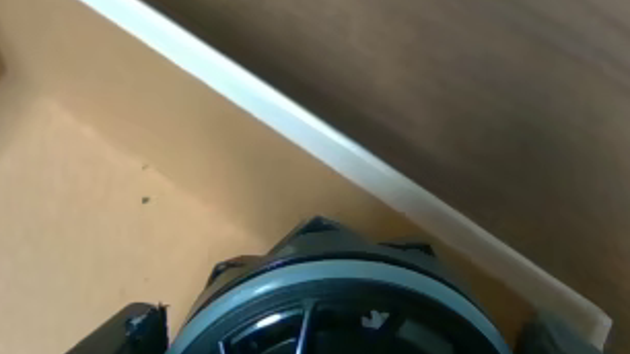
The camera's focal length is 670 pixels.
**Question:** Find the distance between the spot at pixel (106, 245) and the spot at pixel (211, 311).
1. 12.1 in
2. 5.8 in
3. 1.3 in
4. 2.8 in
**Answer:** 2

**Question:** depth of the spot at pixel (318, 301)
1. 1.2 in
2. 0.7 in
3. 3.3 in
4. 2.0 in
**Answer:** 3

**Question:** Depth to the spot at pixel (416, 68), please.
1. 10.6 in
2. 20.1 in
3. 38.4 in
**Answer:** 1

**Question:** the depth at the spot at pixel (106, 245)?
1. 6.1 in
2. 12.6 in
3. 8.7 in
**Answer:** 3

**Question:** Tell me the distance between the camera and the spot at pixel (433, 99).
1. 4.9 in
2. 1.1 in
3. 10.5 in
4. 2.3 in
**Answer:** 3

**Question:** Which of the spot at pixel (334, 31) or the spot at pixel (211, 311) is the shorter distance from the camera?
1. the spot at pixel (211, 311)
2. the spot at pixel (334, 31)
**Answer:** 1

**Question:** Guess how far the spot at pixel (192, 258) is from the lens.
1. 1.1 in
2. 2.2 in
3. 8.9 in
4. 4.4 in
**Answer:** 3

